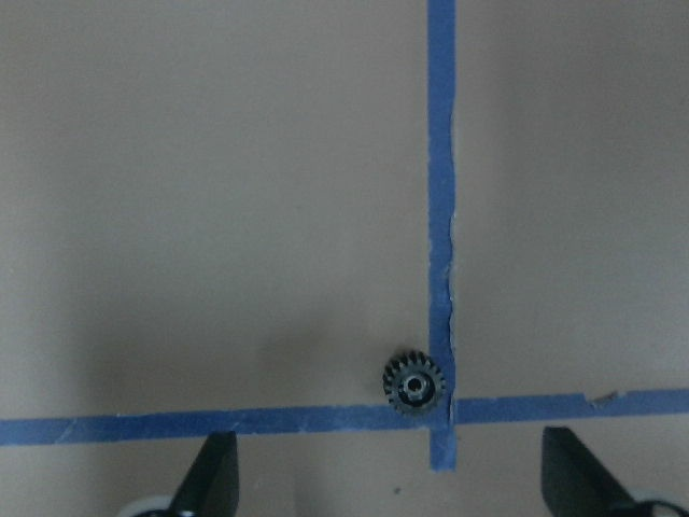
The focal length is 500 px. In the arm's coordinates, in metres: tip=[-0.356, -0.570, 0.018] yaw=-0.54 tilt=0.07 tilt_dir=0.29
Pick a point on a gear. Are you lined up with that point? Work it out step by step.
Gear: pixel (412, 379)
Going straight down, the gripper lands at: (377, 408)
Gap right in the image ≈ 0.013 m
Gap up in the image ≈ 0.012 m
Image right, in the arm's axes = (cos(yaw), sin(yaw)) = (cos(-0.54), sin(-0.54)) = (0.858, -0.514)
Image up, in the arm's axes = (-sin(yaw), cos(yaw)) = (0.514, 0.858)
Move = gap right * image right + gap up * image up = 0.013 * (0.858, -0.514) + 0.012 * (0.514, 0.858) = (0.017, 0.004) m
New position = tip + move = (-0.356, -0.570) + (0.017, 0.004) = (-0.339, -0.566) m
Distance to move = sqrt(0.017^2 + 0.004^2) = 0.017 m
Lined up (within 0.02 m)? 0.017 < 0.02, so yes
